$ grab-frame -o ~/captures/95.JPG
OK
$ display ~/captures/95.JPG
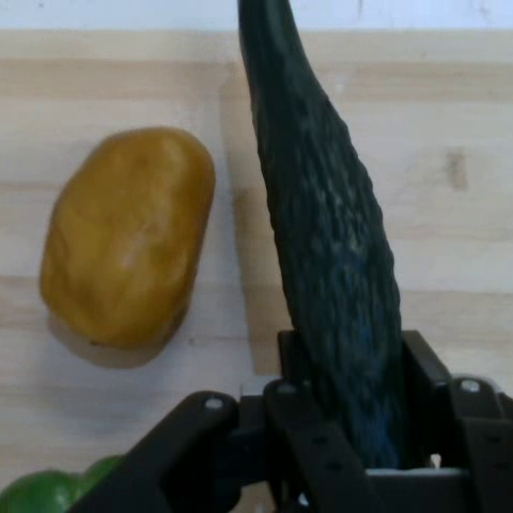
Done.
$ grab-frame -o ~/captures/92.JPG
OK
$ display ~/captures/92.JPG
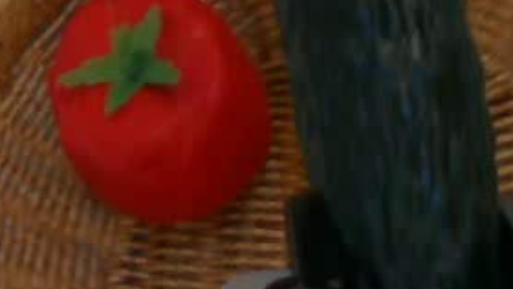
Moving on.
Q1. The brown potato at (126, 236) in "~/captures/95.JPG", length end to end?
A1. 8.7 cm end to end.

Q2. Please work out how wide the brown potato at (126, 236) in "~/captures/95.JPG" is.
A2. Just about 5.8 cm.

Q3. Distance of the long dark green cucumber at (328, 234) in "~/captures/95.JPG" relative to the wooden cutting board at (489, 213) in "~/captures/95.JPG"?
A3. My estimate is 15.0 cm.

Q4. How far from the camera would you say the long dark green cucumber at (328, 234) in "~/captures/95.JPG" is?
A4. Somewhere near 16.6 cm.

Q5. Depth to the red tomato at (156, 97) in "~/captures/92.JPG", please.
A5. It's about 34.3 cm away.

